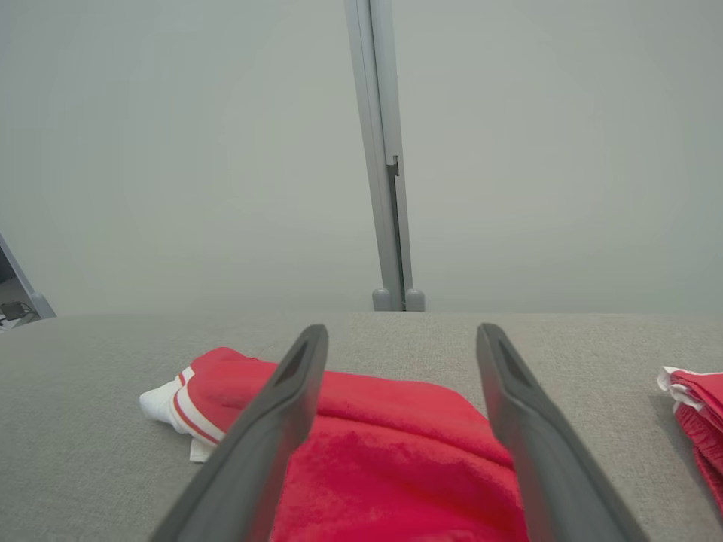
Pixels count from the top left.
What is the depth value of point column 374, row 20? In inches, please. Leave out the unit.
23.5
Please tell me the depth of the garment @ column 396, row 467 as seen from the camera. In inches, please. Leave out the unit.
6.5
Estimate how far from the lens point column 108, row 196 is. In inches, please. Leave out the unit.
34.2
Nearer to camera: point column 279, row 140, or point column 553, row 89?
point column 553, row 89
